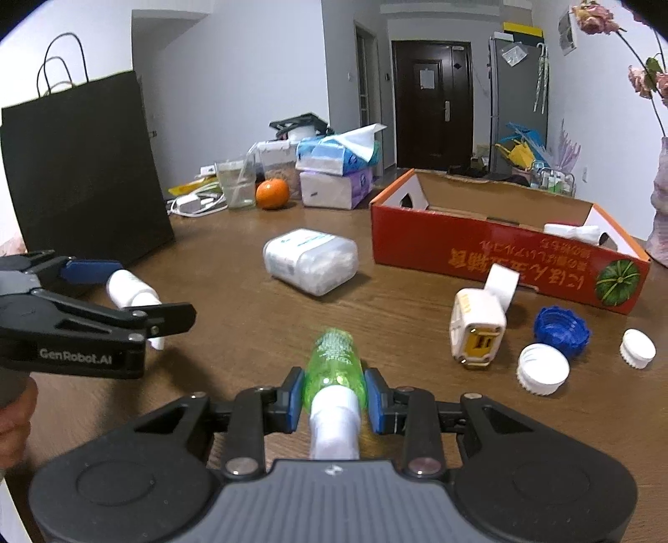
For this image, determine the depth of point <379, 351>. A rough figure will do. 24 centimetres
Find the depth of point <454, 350>. A rough figure will do. 22 centimetres
Give the depth of the green bottle at <334, 364> relative to the camera. A rough figure will do. 14 centimetres
Which lies at the greater depth: point <200, 275> or point <550, 130>? Point <550, 130>
Could you estimate how far point <530, 244> is from the camera? A rough figure will do. 26 centimetres
Determine whether point <429, 311> or point <226, 64> is closer to the camera. Point <429, 311>
I want to know how far the green bottle at <334, 364> is from point <226, 64>. A rough figure will do. 355 centimetres
